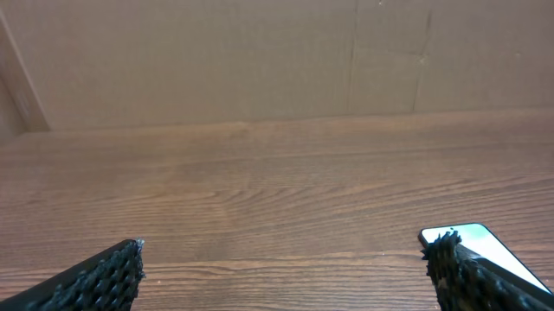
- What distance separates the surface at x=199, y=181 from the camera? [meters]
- 0.426 m
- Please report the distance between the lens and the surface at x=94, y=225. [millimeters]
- 354 mm
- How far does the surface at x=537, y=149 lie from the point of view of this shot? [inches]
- 18.1 in
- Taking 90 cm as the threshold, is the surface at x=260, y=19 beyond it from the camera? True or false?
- false
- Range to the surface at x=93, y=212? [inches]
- 14.8 in
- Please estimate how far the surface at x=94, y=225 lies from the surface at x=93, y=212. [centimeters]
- 2.9 cm
